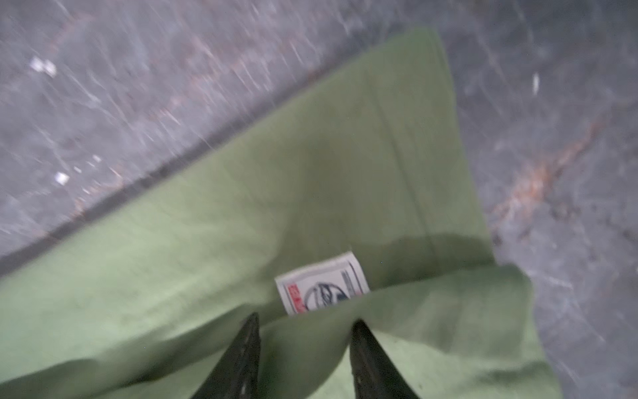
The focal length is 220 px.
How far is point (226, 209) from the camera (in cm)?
10.7
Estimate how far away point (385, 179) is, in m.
0.10
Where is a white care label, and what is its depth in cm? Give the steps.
Location: (313, 287)
Opposite edges: (281, 298), (362, 271)
Apparent size = sqrt((362 - 281)**2 + (298 - 271)**2) = 85 px
Real size ~ 4.1 cm
Depth = focal length * real size / apparent size = 220 * 4.1 / 85 = 10.6 cm
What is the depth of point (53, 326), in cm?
12.5
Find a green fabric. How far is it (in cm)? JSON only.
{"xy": [123, 313], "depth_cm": 11.9}
